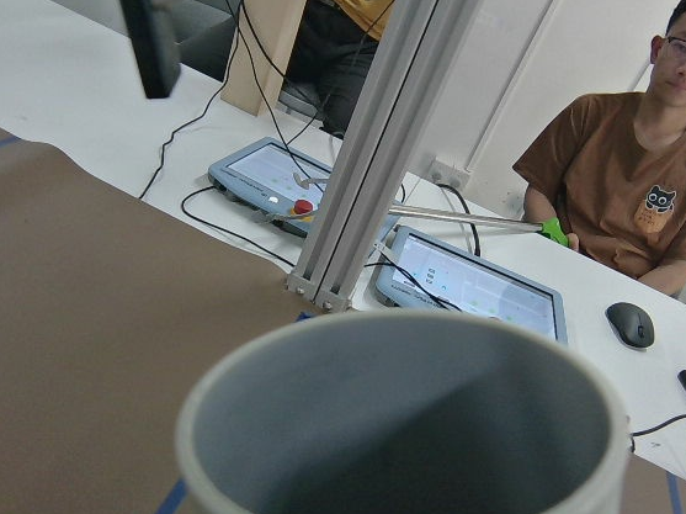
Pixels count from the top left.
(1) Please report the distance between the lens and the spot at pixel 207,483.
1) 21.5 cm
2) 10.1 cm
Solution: 2
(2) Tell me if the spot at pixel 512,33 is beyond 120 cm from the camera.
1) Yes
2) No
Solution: 1
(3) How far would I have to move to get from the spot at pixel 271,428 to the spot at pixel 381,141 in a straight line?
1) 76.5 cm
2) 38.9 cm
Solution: 2
